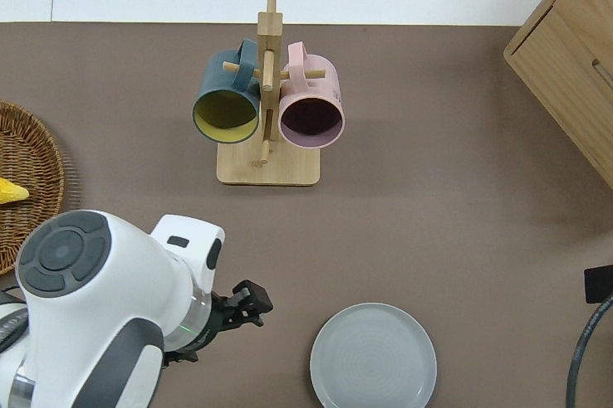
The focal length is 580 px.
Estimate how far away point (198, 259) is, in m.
0.53
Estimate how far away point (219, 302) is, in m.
0.59
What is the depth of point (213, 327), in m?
0.57
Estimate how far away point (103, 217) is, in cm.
41.0
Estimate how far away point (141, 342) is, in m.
0.42
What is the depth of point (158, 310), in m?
0.46
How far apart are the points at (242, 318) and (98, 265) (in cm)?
28.1
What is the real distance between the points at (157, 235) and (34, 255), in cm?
16.4
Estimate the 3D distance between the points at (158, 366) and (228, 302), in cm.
18.0
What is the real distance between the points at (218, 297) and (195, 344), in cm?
5.6
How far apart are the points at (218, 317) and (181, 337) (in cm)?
7.1
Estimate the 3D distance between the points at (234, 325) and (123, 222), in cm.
24.8
